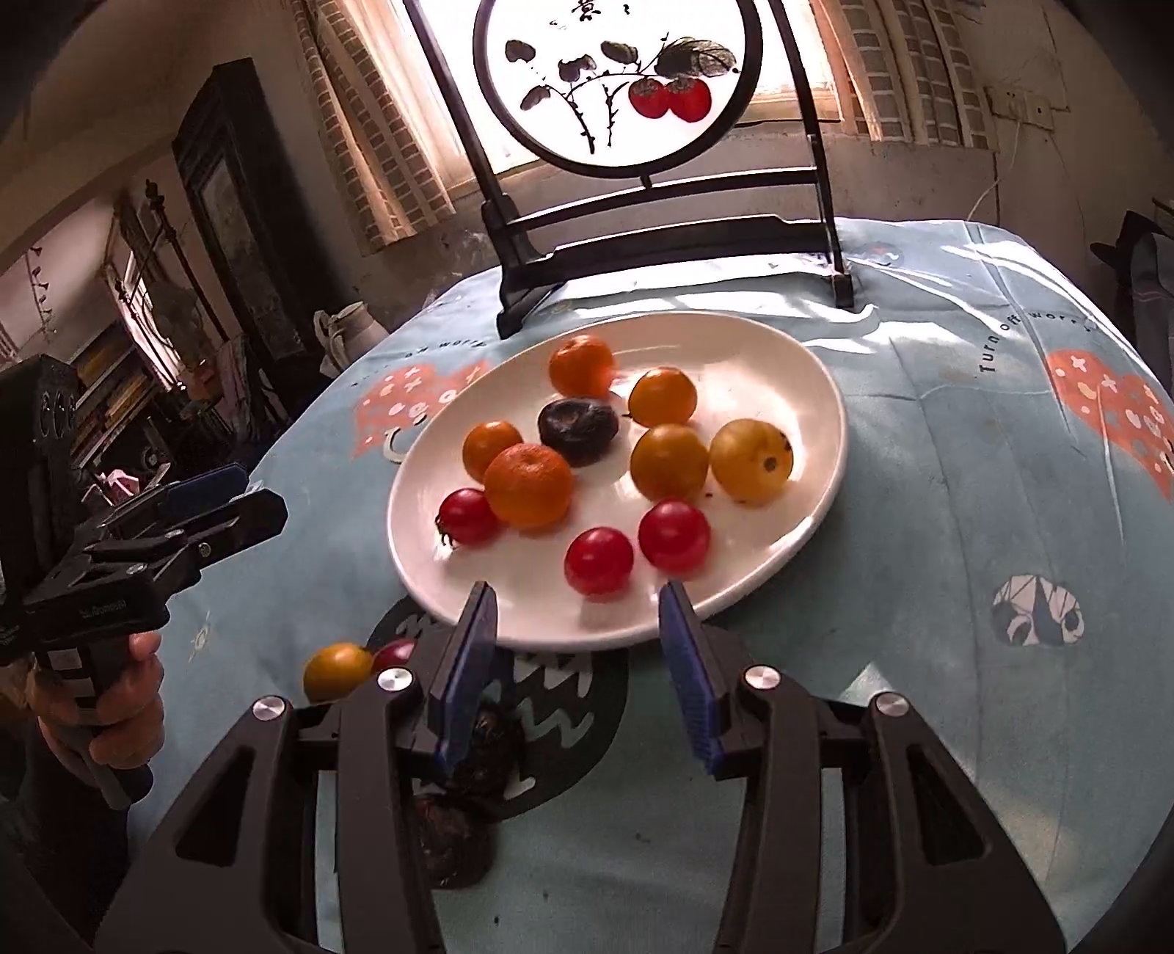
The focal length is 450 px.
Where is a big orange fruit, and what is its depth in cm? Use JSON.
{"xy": [527, 478], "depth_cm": 21.4}
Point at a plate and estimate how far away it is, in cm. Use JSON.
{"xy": [748, 369], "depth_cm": 26.8}
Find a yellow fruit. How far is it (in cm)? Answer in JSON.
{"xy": [752, 459], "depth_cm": 18.1}
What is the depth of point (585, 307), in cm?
44.7
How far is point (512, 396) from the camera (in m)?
0.327
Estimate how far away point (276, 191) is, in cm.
105.3
